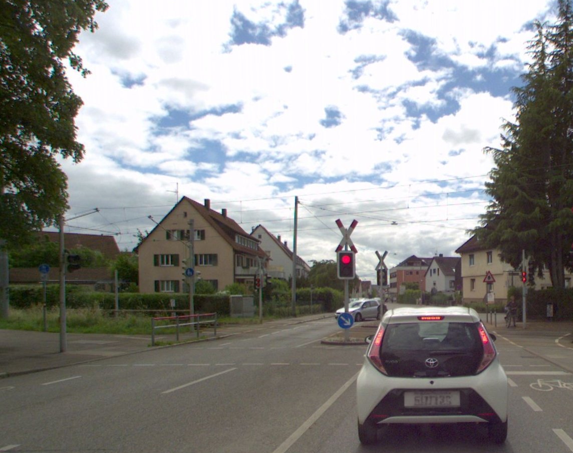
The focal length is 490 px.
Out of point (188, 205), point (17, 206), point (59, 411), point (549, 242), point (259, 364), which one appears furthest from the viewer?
point (188, 205)

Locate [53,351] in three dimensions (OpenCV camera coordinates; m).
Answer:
(-6.75, 3.88, 17.03)

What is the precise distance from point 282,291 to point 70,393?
154 feet

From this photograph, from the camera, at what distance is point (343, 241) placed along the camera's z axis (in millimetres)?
17632

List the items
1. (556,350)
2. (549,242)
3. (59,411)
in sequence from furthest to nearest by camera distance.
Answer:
(549,242) → (556,350) → (59,411)

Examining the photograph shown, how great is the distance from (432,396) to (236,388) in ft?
15.6

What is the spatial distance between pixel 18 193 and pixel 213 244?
130 feet

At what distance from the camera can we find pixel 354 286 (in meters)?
74.3

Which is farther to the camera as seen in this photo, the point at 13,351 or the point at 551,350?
the point at 13,351

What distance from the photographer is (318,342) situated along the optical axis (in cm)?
1796

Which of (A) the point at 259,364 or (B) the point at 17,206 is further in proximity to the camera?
(B) the point at 17,206

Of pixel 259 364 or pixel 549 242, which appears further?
pixel 549 242

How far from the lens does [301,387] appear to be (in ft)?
28.5

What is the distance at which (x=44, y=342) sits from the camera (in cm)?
1978

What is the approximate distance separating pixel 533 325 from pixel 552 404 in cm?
1967

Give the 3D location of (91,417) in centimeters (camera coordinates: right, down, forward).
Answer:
(-254, 260, 733)

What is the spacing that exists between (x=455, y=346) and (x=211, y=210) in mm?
64498

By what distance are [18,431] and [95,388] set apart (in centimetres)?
325

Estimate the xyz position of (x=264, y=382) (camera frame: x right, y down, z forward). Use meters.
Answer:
(-0.38, 2.91, 9.40)

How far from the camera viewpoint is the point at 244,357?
13996mm

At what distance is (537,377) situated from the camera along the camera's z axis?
335 inches

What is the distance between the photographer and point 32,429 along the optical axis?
6740 millimetres

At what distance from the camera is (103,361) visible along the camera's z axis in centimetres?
1476
